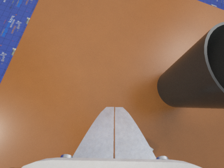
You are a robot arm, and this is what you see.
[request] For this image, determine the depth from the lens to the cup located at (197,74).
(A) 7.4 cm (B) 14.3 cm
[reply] (B) 14.3 cm
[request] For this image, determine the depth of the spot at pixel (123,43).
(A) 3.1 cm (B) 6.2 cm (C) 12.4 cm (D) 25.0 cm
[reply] (D) 25.0 cm
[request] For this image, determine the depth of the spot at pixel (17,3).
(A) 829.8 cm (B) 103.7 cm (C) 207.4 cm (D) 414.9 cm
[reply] (B) 103.7 cm
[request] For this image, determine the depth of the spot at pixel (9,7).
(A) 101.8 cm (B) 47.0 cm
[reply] (A) 101.8 cm
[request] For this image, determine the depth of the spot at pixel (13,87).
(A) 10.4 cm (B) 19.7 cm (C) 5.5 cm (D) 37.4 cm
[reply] (B) 19.7 cm
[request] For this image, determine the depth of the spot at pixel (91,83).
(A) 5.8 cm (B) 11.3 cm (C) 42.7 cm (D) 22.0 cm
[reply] (D) 22.0 cm
